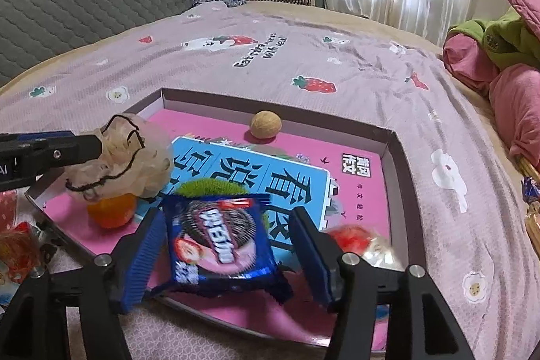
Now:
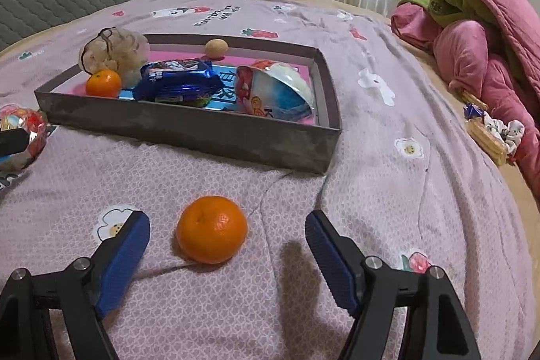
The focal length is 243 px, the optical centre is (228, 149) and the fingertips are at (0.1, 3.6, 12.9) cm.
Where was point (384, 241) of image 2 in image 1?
out of view
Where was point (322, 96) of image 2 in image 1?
[401, 220]
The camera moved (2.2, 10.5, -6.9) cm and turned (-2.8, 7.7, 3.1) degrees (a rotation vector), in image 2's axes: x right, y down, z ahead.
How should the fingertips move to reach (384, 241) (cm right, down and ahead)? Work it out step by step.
Match in image 1: out of view, so can't triangulate
Depth ≈ 11.4 cm
Right of the camera ≈ 9.2 cm
Down from the camera ≈ 5.5 cm
Offset = (right, down, depth) - fingertips = (9.2, 5.5, 11.4) - (0.1, 3.6, 12.9) = (9.1, 1.9, -1.5) cm
Would the fingertips close on that exact spot? no
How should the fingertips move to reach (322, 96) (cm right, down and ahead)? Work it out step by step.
Match in image 1: (401, 220)
Lens distortion: too large to triangulate
Depth ≈ 23.0 cm
Right of the camera ≈ 9.5 cm
Down from the camera ≈ -5.3 cm
Offset = (right, down, depth) - fingertips = (9.5, -5.3, 23.0) - (0.1, 3.6, 12.9) = (9.4, -8.9, 10.1) cm
Would the fingertips close on that exact spot? no
